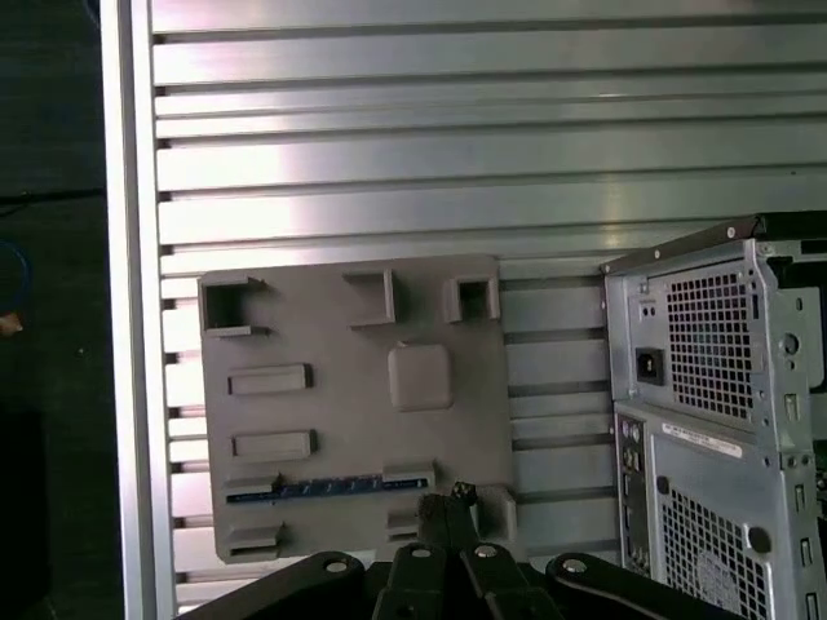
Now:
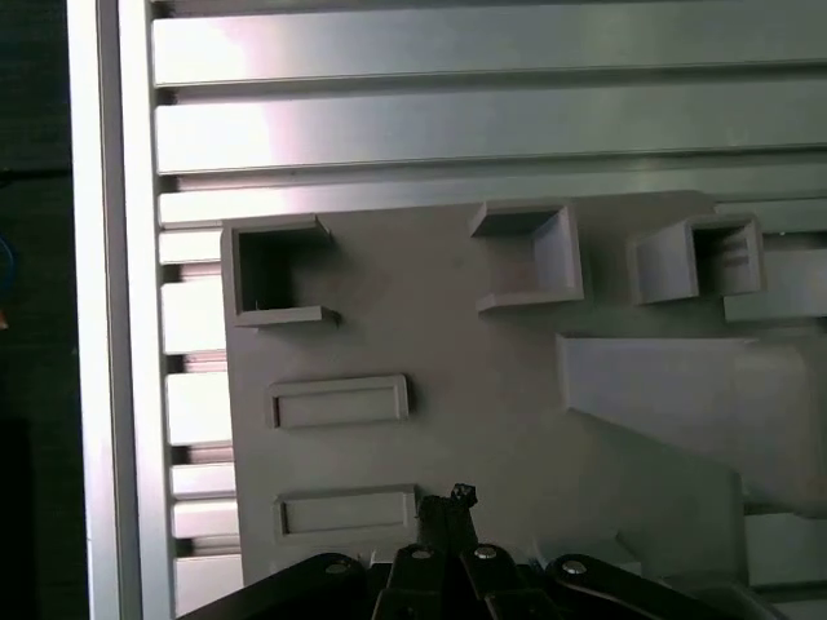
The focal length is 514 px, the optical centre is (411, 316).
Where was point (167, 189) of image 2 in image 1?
[165, 252]
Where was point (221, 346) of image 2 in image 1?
[199, 347]
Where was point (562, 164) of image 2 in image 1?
[406, 237]
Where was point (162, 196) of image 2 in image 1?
[162, 258]
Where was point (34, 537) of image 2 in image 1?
[46, 514]
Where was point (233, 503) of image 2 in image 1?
[205, 440]
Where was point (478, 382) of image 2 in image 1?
[350, 369]
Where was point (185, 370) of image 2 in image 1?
[177, 361]
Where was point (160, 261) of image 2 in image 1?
[162, 297]
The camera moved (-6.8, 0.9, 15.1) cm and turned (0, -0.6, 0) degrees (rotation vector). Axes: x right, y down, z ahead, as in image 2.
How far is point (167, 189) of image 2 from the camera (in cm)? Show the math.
In image 1: (165, 252)
Lens distortion: small
Corrected for the turn = (165, 252) rotated by (0, 0.6, 0) degrees = (172, 252)
Disparity in y = 252 - 189 = 63 px
Pixels from centre = 252 - 316 = -64 px
Depth = (focal length · move down - pixels from centre · move ahead) / disparity = (514 · 0.9 - (-64) · 15.1) / 63 = (462.6 - (-966.4)) / 63 = 1429 / 63 = 22.7 cm
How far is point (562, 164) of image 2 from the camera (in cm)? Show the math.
In image 1: (406, 237)
Lens distortion: small
Corrected for the turn = (406, 237) rotated by (0, 0.6, 0) degrees = (411, 237)
Disparity in x = 411 - 562 = -151 px
Pixels from centre = 411 - 411 = 0 px
Depth = (focal length · move right - pixels from centre · move ahead) / disparity = (514 · (-6.8) - 0 · 15.1) / (-151) = (-3495.2 - 0) / (-151) = -3495.2 / (-151) = 23.1 cm
